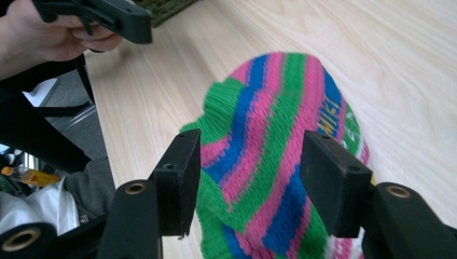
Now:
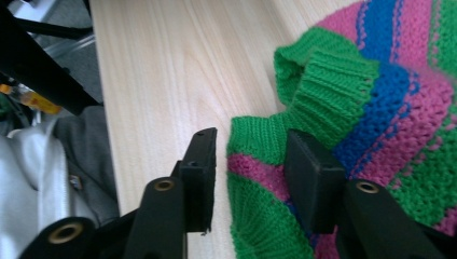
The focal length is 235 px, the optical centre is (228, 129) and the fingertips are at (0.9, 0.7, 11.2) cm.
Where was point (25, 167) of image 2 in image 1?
[42, 215]
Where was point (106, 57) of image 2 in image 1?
[104, 117]
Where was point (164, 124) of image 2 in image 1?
[146, 152]
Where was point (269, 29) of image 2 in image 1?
[207, 83]
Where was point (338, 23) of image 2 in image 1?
[239, 73]
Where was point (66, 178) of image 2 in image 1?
[77, 218]
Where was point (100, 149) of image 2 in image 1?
[103, 191]
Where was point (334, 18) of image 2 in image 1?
[237, 71]
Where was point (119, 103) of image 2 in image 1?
[115, 145]
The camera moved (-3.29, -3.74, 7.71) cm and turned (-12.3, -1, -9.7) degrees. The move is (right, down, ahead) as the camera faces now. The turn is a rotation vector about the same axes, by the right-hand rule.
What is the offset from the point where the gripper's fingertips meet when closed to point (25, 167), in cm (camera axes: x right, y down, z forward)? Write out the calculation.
Match in image 1: (42, 215)
Lens distortion: small
Corrected for the turn = (42, 215) rotated by (12.3, 1, 9.7) degrees = (49, 131)
Parallax in y = 131 - 167 = -36 px
Pixels from centre = 131 - 129 = 2 px
Depth = (focal length · move down - pixels from centre · move ahead) / parallax = (235 · (-3.74) - 2 · 7.71) / (-36) = (-878.9 - 15.42) / (-36) = -894.32 / (-36) = 24.8 cm
Right of the camera ≈ -21.6 cm
Down from the camera ≈ 4.1 cm
Offset = (right, down, depth) - fingertips = (-21.6, 4.1, 24.8) - (0.9, 0.7, 11.2) = (-22.5, 3.4, 13.6) cm
Is that point where the fingertips would close? no
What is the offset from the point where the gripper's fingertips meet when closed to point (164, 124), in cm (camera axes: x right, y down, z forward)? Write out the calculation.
Match in image 1: (146, 152)
Lens distortion: small
Corrected for the turn = (146, 152) rotated by (12.3, 1, 9.7) degrees = (151, 88)
Parallax in y = 88 - 124 = -36 px
Pixels from centre = 88 - 129 = -41 px
Depth = (focal length · move down - pixels from centre · move ahead) / parallax = (235 · (-3.74) - (-41) · 7.71) / (-36) = (-878.9 - (-316.11)) / (-36) = -562.79 / (-36) = 15.6 cm
Right of the camera = (x - centre x) · depth / focal length = (164 - 228) · 15.6 / 235 = -4.2 cm
Down from the camera = (y - centre y) · depth / focal length = (124 - 129) · 15.6 / 235 = -0.3 cm
Offset = (right, down, depth) - fingertips = (-4.2, -0.3, 15.6) - (0.9, 0.7, 11.2) = (-5.1, -1.0, 4.4) cm
Is that point where the fingertips would close? no
